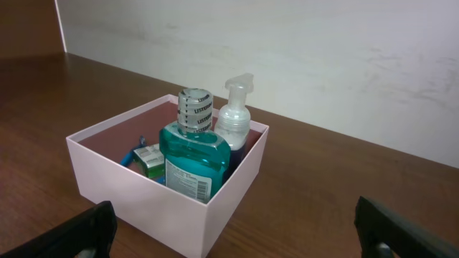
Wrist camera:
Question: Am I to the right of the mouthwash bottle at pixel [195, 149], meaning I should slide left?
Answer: Yes.

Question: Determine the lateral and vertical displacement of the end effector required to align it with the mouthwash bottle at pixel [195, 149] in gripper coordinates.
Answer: Left by 31 millimetres; down by 38 millimetres.

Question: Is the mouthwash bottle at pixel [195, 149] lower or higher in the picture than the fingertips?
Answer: Higher.

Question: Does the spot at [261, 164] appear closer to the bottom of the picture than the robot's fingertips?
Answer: No.

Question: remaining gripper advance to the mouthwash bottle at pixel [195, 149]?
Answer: Roughly 120 millimetres.

